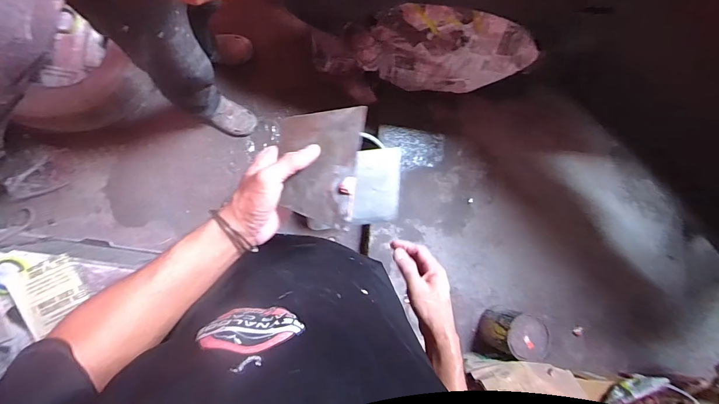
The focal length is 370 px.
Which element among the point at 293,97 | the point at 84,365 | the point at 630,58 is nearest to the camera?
the point at 84,365

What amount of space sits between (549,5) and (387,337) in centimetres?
117.4

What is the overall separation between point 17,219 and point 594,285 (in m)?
2.001

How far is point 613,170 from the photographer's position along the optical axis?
1291 mm

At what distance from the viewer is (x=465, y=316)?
126.9cm

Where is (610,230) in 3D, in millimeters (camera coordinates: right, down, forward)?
(879, 99, 1311)

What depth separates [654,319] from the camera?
49.65 inches

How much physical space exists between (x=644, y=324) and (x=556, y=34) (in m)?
1.003

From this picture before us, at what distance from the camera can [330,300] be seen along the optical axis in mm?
383

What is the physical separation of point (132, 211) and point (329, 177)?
1205 mm

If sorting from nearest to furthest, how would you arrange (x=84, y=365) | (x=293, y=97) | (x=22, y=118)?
1. (x=84, y=365)
2. (x=22, y=118)
3. (x=293, y=97)

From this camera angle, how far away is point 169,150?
4.553 ft

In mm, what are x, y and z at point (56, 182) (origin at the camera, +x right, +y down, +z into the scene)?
(-1048, -68, 1295)

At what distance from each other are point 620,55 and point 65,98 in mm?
1694

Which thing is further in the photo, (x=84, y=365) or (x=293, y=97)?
(x=293, y=97)

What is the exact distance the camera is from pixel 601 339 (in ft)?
4.189

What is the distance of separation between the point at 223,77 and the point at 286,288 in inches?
58.67

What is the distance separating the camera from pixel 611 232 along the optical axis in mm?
1312

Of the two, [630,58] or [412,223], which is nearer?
[630,58]

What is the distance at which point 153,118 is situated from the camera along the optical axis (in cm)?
135.1

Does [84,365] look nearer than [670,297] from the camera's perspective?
Yes

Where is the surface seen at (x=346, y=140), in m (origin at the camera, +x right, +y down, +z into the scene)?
(-0.014, -0.070, 0.432)

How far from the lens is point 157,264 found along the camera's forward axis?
0.385 m
